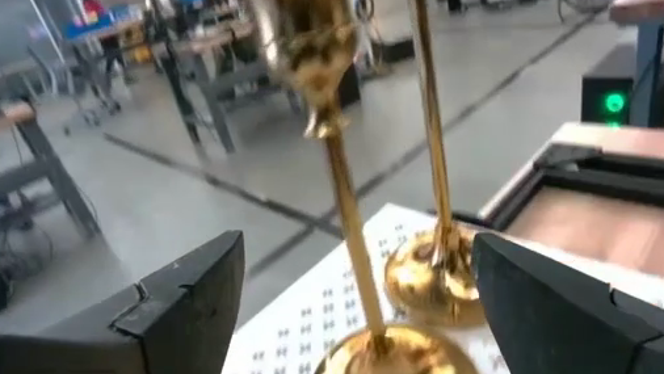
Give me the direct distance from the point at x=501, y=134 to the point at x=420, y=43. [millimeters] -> ~2492 millimeters
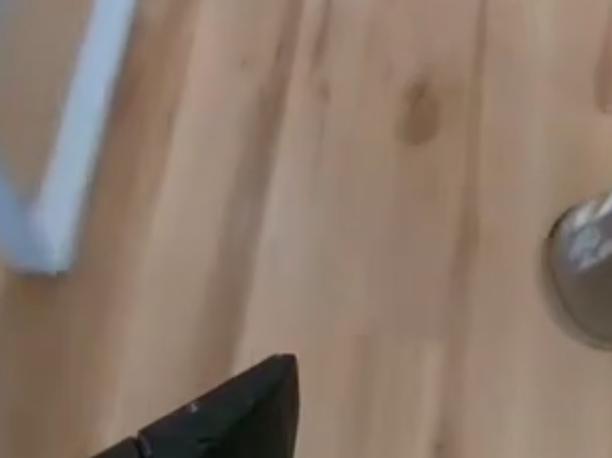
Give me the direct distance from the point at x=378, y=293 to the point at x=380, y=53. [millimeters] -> ~121 millimeters
